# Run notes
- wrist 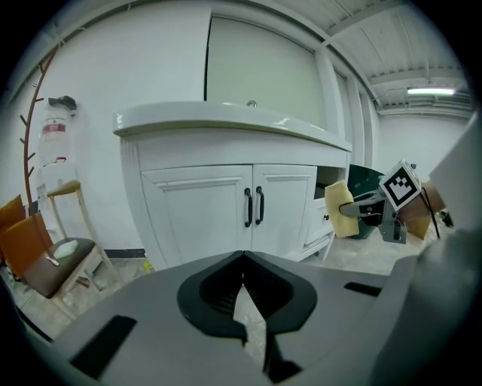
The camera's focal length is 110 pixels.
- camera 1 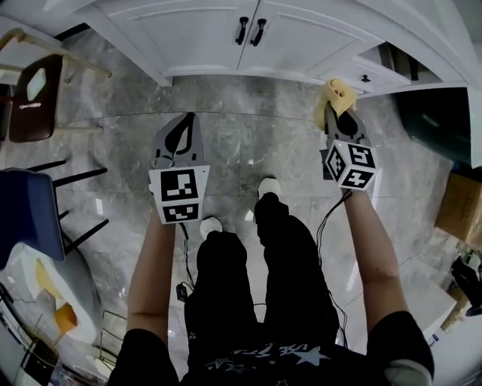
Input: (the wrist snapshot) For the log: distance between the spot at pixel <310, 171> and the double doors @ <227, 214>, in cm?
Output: About 35.2 cm.
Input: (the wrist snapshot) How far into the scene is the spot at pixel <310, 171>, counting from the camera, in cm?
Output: About 39.8 cm.
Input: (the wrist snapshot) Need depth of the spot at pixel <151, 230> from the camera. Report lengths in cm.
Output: About 25.5 cm.
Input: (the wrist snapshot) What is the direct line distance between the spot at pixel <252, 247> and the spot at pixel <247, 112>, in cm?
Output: About 41.8 cm.
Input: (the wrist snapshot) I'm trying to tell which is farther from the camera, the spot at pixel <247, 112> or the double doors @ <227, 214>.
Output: The double doors @ <227, 214>.
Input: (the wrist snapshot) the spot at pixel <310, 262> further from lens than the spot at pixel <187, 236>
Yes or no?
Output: Yes.
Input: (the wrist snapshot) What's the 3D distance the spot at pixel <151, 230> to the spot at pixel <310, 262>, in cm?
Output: About 94.4 cm.
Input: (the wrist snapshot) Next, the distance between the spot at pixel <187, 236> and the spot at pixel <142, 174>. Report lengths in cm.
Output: About 20.2 cm.
